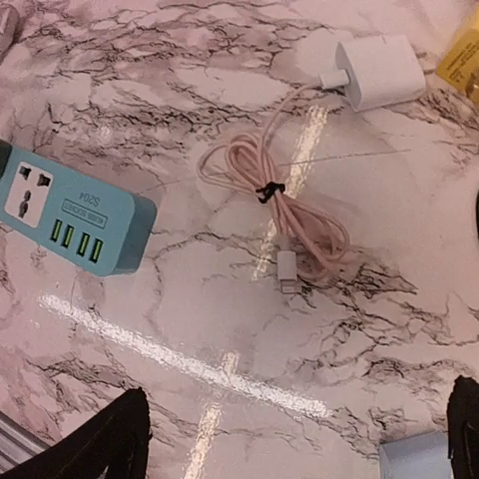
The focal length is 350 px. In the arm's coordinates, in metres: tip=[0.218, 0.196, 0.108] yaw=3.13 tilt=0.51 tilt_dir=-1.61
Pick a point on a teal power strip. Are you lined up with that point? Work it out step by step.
Teal power strip: pixel (94, 224)
Going straight down, the gripper lands at: (291, 335)
Gap right in the picture ≈ -0.107 m
Gap up in the picture ≈ 0.065 m
Picture right, in the arm's axes = (cos(yaw), sin(yaw)) = (cos(3.13), sin(3.13)) = (-1.000, 0.012)
Picture up, in the arm's axes = (-sin(yaw), cos(yaw)) = (-0.012, -1.000)
Move = gap right · picture right + gap up · picture up = -0.107 · (-1.000, 0.012) + 0.065 · (-0.012, -1.000) = (0.106, -0.066) m
Goal = tip + move = (0.218, 0.196) + (0.106, -0.066) = (0.324, 0.130) m
Length of the move = √(0.106² + (-0.066)²) = 0.125 m
Lined up (within 0.02 m)? 0.125 ≥ 0.02, so no
